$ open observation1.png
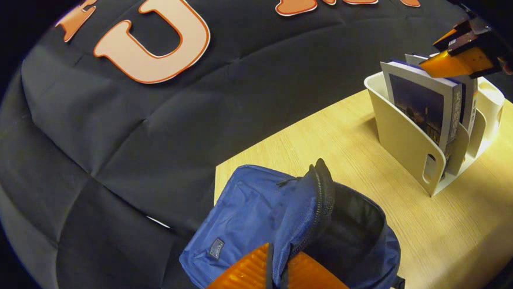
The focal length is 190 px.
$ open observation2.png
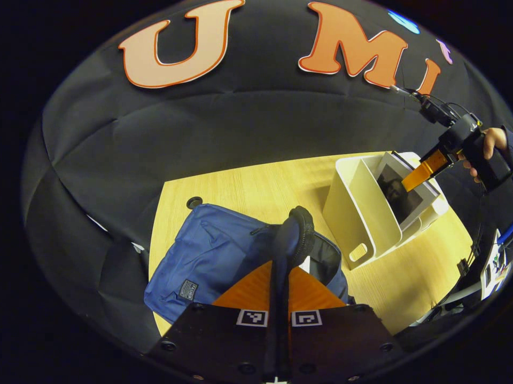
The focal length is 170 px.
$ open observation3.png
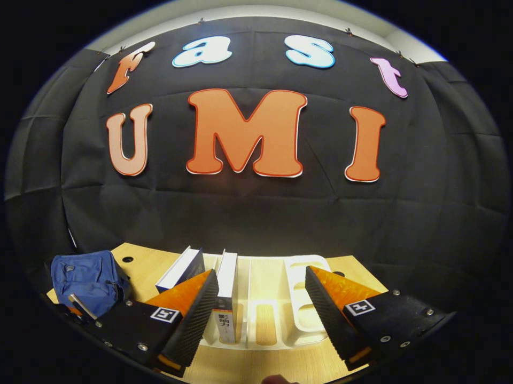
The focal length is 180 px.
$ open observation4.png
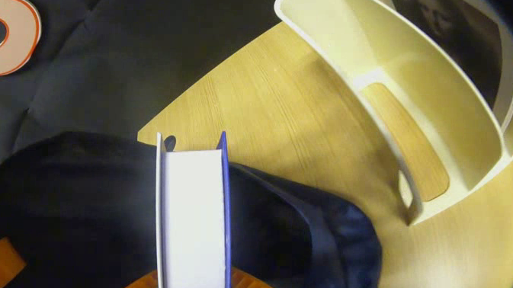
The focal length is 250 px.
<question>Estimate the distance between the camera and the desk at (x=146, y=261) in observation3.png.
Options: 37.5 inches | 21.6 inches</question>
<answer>21.6 inches</answer>
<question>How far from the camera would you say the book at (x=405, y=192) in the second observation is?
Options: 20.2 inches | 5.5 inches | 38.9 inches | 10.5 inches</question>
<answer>10.5 inches</answer>
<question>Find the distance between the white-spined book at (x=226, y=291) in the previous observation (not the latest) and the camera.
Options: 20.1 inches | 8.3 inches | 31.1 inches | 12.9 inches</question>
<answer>8.3 inches</answer>
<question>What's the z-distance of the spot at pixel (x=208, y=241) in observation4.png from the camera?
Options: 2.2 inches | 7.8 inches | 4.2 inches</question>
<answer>4.2 inches</answer>
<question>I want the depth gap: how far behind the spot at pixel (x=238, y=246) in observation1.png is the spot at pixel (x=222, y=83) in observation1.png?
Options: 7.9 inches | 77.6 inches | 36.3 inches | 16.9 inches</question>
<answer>7.9 inches</answer>
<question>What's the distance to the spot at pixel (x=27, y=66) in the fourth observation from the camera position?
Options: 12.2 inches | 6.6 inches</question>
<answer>12.2 inches</answer>
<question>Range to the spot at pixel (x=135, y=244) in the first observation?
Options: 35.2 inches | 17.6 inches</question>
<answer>17.6 inches</answer>
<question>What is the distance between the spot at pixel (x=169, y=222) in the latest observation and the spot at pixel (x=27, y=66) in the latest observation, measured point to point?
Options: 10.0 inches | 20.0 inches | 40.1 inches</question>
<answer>20.0 inches</answer>
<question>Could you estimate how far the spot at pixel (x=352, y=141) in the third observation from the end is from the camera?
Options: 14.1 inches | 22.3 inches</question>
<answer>22.3 inches</answer>
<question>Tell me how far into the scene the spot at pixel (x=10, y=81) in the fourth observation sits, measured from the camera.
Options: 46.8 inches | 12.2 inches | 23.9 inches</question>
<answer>12.2 inches</answer>
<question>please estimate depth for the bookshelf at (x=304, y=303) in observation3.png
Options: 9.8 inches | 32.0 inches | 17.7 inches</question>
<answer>9.8 inches</answer>
